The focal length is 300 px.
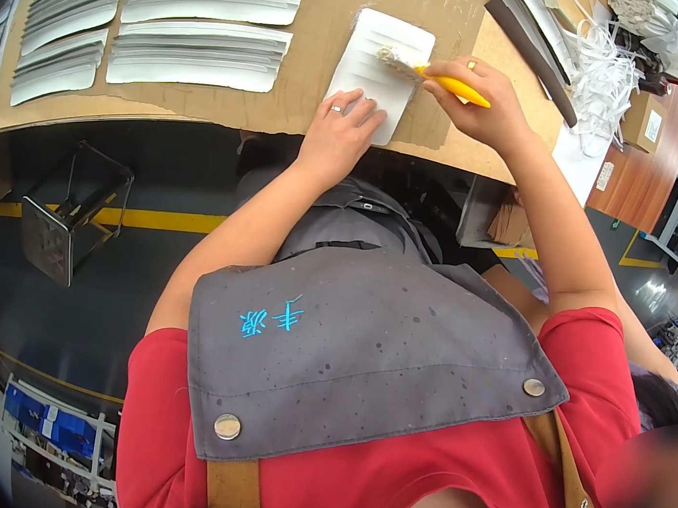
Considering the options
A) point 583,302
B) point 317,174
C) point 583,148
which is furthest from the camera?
point 583,148

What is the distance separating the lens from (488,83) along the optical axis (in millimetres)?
206

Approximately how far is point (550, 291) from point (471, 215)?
0.458 meters

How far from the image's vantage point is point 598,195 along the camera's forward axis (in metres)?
0.488

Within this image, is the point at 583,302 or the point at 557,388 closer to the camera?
the point at 557,388

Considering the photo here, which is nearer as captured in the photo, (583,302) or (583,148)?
(583,302)

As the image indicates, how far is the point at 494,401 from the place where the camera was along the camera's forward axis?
127 millimetres

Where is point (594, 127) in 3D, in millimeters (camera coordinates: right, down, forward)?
(480, -247, 377)

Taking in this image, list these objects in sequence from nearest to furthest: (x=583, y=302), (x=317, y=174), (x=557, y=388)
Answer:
(x=557, y=388) < (x=583, y=302) < (x=317, y=174)

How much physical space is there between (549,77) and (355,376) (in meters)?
0.514

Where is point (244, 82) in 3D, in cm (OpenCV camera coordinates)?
(-12.7, -21.0, 31.4)

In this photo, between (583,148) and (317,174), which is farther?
(583,148)

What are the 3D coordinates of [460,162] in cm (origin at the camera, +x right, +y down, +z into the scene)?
(17.9, -13.9, 40.6)

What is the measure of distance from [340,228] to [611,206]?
2.296ft

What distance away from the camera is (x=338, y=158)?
33.2 centimetres

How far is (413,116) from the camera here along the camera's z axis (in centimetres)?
37.5

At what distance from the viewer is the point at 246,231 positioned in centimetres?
29.6

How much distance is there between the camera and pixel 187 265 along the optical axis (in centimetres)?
26.7

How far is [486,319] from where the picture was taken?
0.181 m

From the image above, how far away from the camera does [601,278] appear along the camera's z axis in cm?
21.8

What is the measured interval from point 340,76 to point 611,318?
1.323 feet

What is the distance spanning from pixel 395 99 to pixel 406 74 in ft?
0.125

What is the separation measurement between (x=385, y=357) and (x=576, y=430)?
14.1 centimetres
